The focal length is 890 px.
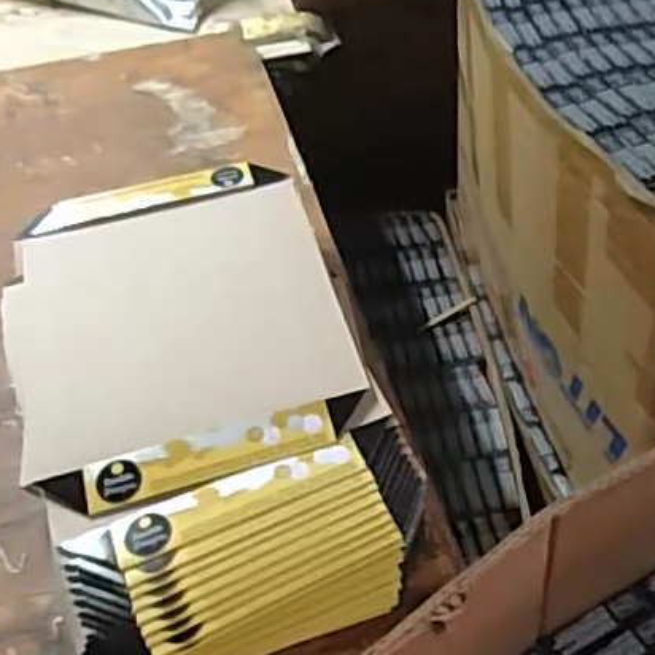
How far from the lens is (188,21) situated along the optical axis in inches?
50.52

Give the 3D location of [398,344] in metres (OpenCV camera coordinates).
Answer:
(0.097, 0.022, 1.191)

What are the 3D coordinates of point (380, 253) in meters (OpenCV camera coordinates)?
(0.085, -0.115, 1.372)

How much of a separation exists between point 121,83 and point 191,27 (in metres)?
0.204

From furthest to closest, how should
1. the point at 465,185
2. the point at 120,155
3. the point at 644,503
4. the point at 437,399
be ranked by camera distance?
the point at 465,185, the point at 437,399, the point at 120,155, the point at 644,503

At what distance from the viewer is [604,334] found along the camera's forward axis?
763 millimetres

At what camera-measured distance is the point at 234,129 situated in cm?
103.5

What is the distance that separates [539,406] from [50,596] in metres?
0.620

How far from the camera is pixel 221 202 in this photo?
2.753ft

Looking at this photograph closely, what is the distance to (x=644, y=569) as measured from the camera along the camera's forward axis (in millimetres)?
551

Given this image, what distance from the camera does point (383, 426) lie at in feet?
2.166

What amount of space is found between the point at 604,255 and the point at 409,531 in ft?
0.914

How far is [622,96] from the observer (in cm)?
72.9

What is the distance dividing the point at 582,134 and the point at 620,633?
14.76 inches

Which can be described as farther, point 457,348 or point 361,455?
point 457,348

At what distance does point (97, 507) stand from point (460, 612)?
303 mm

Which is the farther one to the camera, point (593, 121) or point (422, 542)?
point (593, 121)

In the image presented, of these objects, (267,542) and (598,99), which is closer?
(267,542)

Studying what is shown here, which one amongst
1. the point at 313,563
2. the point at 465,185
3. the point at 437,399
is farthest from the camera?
the point at 465,185

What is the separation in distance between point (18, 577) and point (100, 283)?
0.251 m

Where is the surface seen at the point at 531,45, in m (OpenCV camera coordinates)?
(0.191, -0.263, 0.804)

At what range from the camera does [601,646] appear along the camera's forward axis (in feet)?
1.742

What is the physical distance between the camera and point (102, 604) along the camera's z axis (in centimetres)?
60.9
